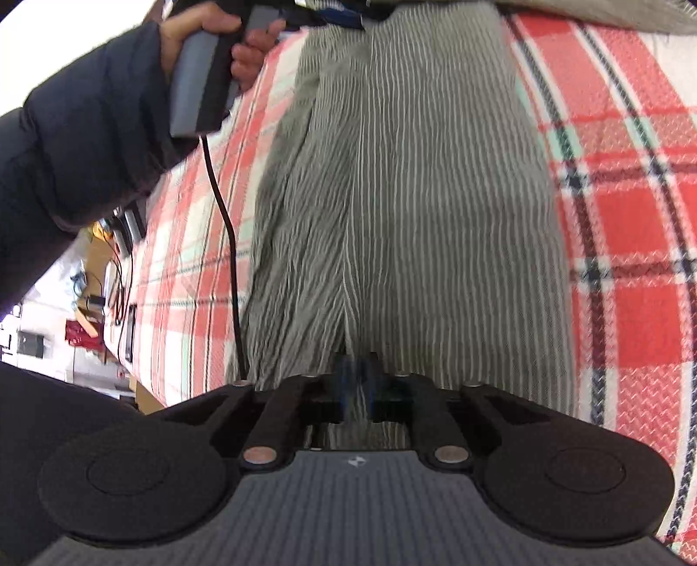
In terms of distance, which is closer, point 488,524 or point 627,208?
point 488,524

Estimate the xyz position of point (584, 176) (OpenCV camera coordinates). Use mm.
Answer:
(105, -53, 113)

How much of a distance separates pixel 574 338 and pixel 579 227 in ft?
0.158

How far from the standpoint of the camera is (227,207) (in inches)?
13.70

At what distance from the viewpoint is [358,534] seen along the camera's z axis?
0.122ft

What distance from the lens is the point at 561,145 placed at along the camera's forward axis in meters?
0.121

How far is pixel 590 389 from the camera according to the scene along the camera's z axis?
10.0cm

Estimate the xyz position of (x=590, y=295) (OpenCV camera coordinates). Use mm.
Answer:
(97, 1, 107)

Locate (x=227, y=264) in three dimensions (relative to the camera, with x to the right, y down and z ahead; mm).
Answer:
(-128, -30, 318)

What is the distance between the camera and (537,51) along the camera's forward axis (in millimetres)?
131

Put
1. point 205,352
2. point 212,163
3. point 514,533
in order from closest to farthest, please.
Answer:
1. point 514,533
2. point 205,352
3. point 212,163

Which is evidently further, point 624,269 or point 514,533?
point 624,269

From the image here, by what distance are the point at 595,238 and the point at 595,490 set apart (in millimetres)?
110

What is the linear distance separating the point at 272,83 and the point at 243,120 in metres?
0.068

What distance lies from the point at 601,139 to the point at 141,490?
7.79 inches

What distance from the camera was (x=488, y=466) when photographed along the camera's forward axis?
50mm

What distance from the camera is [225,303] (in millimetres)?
305

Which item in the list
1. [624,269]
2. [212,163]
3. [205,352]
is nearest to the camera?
[624,269]

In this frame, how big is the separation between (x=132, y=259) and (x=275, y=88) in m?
0.646

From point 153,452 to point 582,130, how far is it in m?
0.196

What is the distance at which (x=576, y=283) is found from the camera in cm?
11.1

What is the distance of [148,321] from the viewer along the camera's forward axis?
20.28 inches

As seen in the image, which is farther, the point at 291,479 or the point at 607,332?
the point at 607,332
